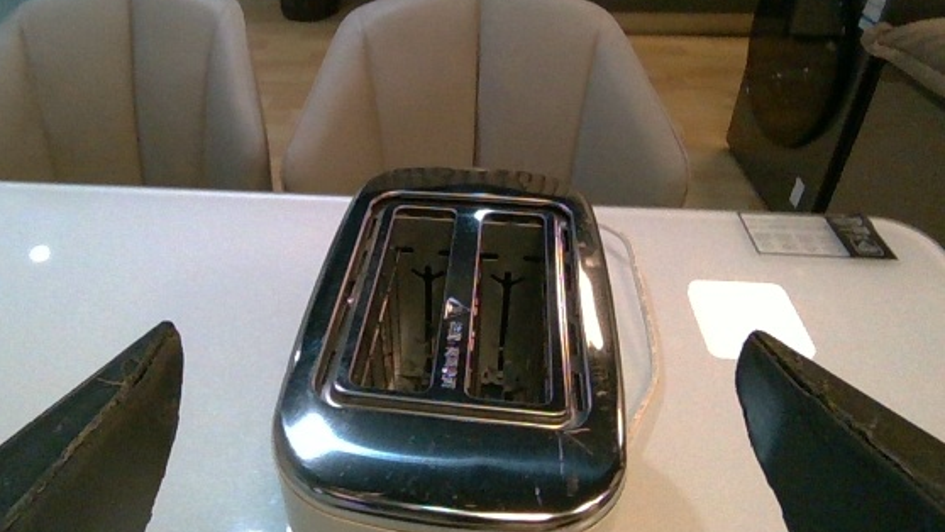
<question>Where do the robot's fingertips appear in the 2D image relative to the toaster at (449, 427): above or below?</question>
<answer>Above</answer>
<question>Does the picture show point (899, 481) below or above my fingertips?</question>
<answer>Below</answer>
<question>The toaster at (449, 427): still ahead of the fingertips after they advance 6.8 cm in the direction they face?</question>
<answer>Yes</answer>
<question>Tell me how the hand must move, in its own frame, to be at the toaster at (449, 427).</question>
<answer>Right: 1.1 cm, then down: 15.1 cm, then forward: 11.8 cm</answer>
